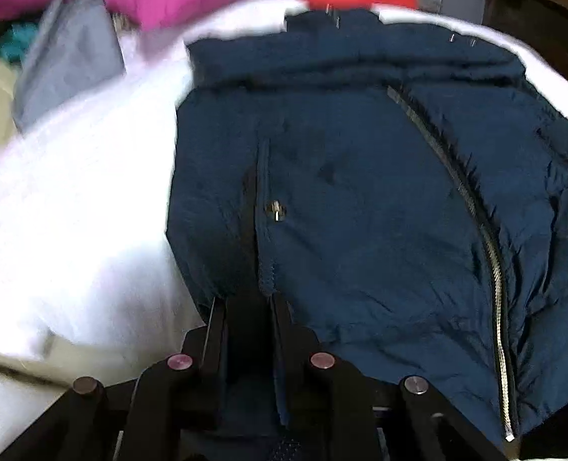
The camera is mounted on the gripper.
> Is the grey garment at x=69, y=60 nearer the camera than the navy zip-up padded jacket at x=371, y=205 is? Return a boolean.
False
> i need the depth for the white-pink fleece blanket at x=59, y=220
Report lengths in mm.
Approximately 241 mm
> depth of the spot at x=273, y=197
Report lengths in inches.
Approximately 8.2 in
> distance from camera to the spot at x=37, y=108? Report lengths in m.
Approximately 0.412 m
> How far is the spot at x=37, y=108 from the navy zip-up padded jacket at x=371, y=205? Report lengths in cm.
Approximately 59.9 cm
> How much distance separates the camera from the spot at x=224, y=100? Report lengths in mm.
Approximately 300 mm
